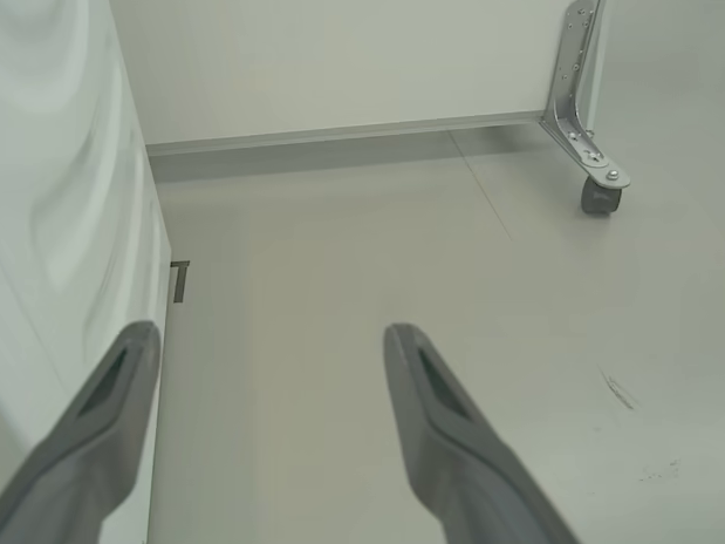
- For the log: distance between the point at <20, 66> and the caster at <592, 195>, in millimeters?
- Approximately 696 mm
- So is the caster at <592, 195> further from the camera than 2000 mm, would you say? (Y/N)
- N
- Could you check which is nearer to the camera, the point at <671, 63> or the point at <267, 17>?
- The point at <267, 17>
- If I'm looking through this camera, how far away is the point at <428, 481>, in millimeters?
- Approximately 87 mm
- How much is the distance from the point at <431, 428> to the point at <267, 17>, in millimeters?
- Approximately 722 mm
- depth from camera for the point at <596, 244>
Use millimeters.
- Approximately 765 mm
